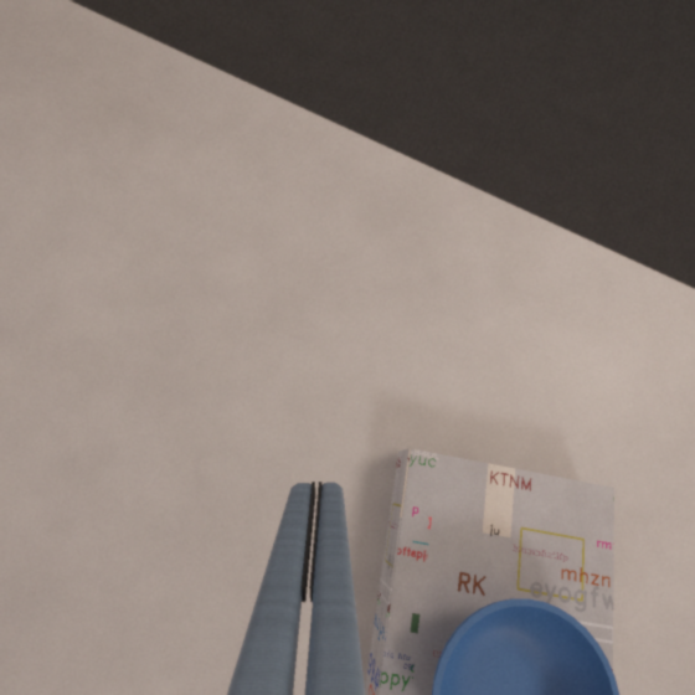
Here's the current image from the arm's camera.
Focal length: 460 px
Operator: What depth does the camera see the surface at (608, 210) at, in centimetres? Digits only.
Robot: 111.7
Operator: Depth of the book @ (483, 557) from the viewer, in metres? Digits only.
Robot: 0.243
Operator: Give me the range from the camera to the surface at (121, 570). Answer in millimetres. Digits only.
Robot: 246
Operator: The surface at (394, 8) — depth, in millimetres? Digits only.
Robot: 1212
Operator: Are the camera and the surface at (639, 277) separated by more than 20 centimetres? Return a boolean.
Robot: True
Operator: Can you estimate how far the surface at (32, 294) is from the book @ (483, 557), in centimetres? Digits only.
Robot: 30.1
